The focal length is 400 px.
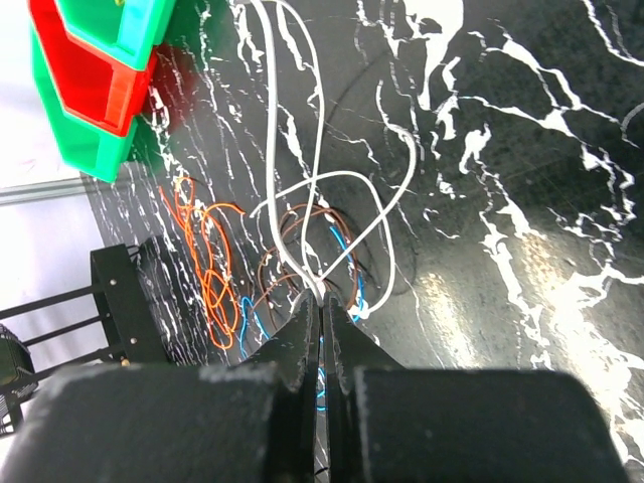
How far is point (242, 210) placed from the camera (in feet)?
1.171

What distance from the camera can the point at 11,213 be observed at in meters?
0.821

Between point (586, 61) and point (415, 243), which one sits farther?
point (415, 243)

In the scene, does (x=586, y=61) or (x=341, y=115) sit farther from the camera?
(x=341, y=115)

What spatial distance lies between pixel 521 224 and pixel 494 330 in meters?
0.057

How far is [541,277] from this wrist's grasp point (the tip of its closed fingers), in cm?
9.9

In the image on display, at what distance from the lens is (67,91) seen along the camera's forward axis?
45.1 cm

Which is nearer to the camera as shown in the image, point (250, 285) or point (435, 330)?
point (435, 330)

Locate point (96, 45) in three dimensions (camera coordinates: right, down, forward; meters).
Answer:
(-0.214, -0.186, 0.362)

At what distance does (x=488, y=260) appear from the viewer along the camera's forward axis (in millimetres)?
189

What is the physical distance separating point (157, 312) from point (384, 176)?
1.814 feet

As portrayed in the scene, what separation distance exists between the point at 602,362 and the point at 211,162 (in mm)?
339

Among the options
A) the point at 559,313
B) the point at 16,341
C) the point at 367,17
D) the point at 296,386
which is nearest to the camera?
the point at 296,386

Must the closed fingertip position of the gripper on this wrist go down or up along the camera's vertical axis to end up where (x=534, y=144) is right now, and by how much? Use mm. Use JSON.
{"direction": "up", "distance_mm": 61}

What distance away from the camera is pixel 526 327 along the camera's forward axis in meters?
0.183

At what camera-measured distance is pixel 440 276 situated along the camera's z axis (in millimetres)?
212

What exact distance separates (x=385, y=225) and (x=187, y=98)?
0.870ft

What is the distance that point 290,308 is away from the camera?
1.107 ft

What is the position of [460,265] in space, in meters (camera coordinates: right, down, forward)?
(0.069, 0.010, 0.201)

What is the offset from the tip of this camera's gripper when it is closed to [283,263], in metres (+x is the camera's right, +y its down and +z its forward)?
(-0.034, -0.005, 0.178)

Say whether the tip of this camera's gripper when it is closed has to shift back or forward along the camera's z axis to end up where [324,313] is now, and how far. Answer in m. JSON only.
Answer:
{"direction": "back", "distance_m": 0.033}

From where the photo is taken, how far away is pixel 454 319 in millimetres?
212

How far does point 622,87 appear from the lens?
136mm

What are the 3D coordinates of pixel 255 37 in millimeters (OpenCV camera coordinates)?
(-51, -150, 282)

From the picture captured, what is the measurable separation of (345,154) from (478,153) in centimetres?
8.7

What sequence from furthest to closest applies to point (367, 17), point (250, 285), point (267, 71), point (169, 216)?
point (169, 216), point (250, 285), point (267, 71), point (367, 17)

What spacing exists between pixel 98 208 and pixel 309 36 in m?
0.741
